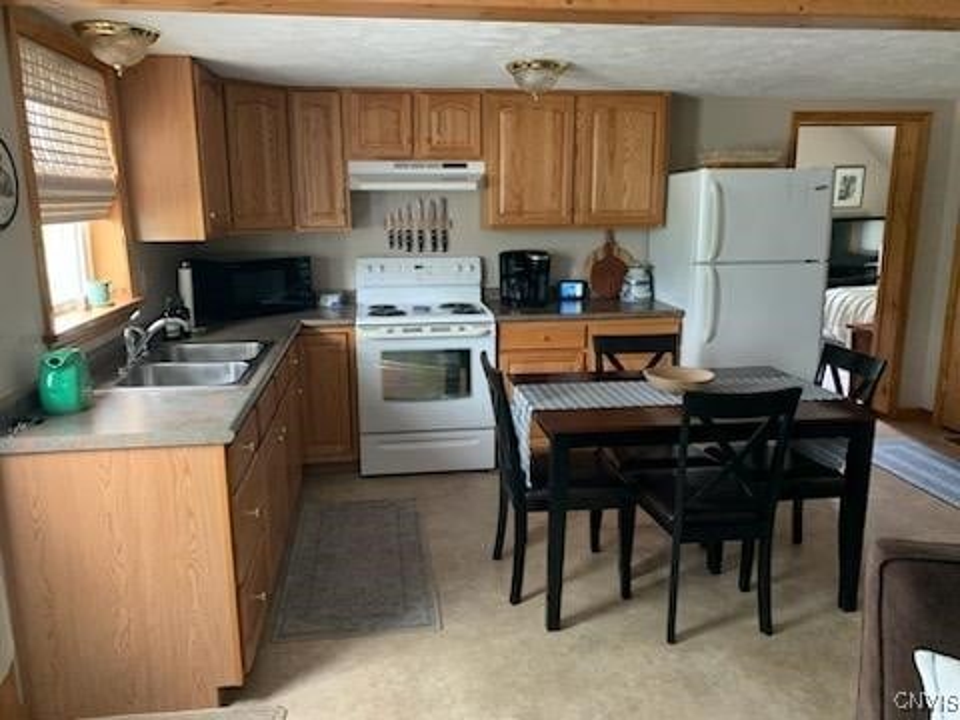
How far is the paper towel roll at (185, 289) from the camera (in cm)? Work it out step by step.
Opposite edges: (187, 260), (191, 326)
True span ≈ 34.1 cm
Span in the image = sqrt((191 - 187)^2 + (326 - 260)^2) = 66 px
Focal length ≈ 760 px
Depth = focal length * true span / span in the image = 760 * 34.1 / 66 = 392.7 cm
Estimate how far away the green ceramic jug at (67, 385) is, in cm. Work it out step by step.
Opposite edges: (64, 346), (64, 415)
True span ≈ 20.6 cm
Span in the image = 415 - 346 = 69 px
Depth = focal length * true span / span in the image = 760 * 20.6 / 69 = 226.9 cm
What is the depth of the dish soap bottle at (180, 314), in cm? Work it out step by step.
Opposite edges: (174, 297), (178, 339)
True span ≈ 19.7 cm
Span in the image = sqrt((178 - 174)^2 + (339 - 297)^2) = 42 px
Depth = focal length * true span / span in the image = 760 * 19.7 / 42 = 356.5 cm
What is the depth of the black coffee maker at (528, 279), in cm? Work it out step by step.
Opposite edges: (525, 249), (525, 308)
True span ≈ 34.3 cm
Span in the image = 308 - 249 = 59 px
Depth = focal length * true span / span in the image = 760 * 34.3 / 59 = 441.8 cm
